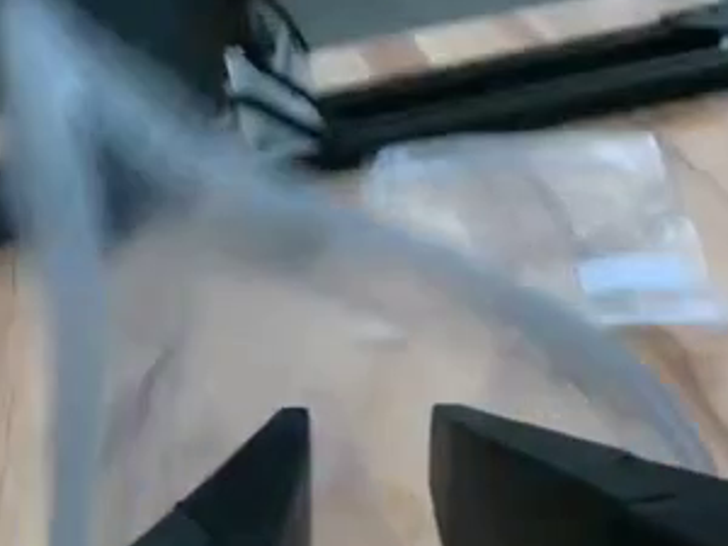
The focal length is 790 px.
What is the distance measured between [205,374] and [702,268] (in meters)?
0.230

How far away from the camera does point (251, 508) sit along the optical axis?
2.90 inches

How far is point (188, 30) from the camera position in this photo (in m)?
0.070

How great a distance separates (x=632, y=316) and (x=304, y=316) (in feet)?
0.476

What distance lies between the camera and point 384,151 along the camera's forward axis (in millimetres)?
476

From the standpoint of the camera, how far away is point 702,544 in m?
0.055

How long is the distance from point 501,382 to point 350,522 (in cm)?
9.0

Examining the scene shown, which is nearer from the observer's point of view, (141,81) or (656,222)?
(141,81)

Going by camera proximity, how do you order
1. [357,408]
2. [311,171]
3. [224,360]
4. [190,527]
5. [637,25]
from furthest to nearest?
[637,25]
[311,171]
[224,360]
[357,408]
[190,527]

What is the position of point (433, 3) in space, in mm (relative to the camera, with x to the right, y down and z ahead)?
(222, -896, 2674)

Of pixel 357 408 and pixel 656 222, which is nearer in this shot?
pixel 357 408

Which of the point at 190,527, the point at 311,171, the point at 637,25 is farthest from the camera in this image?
the point at 637,25

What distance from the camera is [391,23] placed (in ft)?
8.475

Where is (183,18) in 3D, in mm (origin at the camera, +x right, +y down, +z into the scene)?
(-16, -23, 70)

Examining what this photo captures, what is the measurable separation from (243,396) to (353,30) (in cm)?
240.9

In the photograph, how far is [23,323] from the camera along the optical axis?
0.387m

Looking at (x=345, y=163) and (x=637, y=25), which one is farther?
(x=637, y=25)

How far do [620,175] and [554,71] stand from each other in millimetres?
116

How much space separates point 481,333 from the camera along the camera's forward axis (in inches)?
13.79

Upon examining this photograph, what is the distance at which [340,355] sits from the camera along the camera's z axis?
1.140 ft

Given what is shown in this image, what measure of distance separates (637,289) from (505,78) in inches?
8.07

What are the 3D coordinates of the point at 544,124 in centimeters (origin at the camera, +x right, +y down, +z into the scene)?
(10.7, -8.8, 48.5)

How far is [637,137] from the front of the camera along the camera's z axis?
0.465 meters
